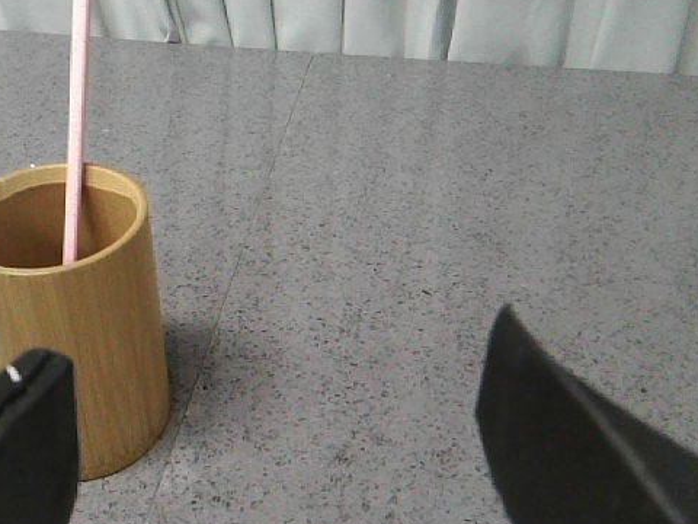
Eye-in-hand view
Prompt: Lateral shift needed to align the end effector with the bamboo holder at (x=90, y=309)?
(a) 7.2cm to the right
(b) 7.2cm to the left
Response: b

Prompt: How far ahead of the fingertips is the bamboo holder, measured along the gripper's pointing direction?
(a) 7.9cm
(b) 3.9cm
(c) 15.8cm
Response: c

